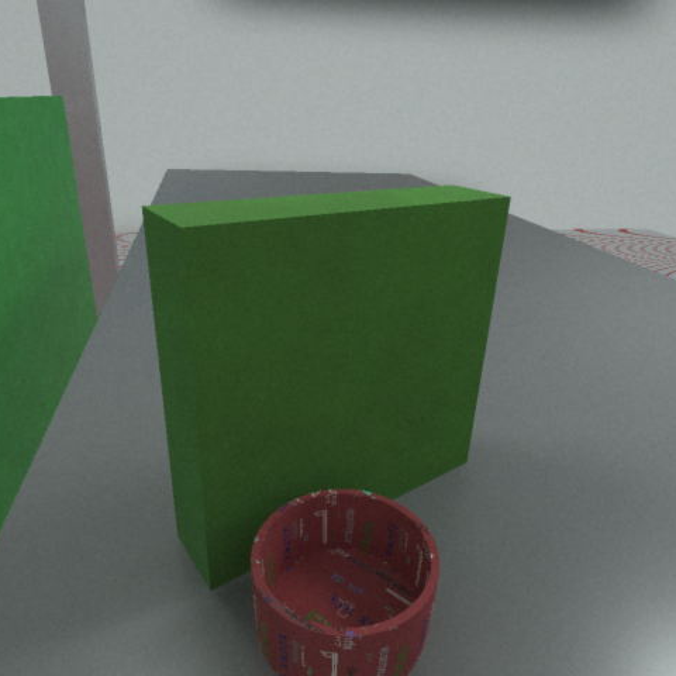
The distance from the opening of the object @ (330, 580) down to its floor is 4.1 centimetres.
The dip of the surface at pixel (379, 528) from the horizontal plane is 88°.
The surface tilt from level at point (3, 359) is 90°.
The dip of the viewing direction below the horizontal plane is 24°.
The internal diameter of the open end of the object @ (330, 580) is 8.6 centimetres.
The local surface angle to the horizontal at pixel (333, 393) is 90°.
